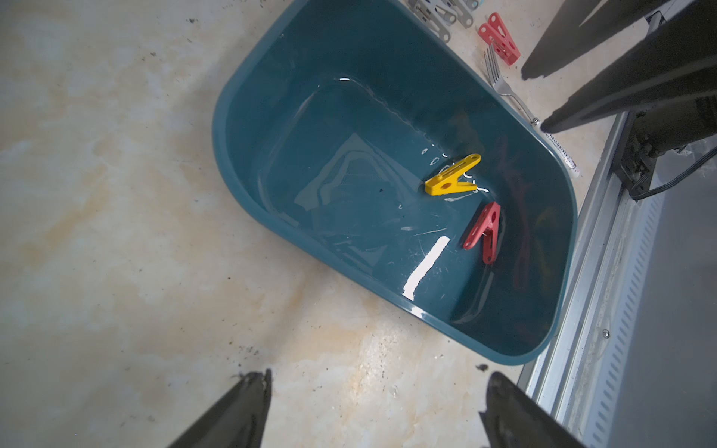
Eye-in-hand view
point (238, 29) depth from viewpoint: 18.3cm
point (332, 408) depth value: 17.3cm
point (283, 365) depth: 16.6cm
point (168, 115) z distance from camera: 16.0cm
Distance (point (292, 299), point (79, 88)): 17.0cm
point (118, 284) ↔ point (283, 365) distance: 10.5cm
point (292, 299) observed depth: 17.3cm
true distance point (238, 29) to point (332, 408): 26.3cm
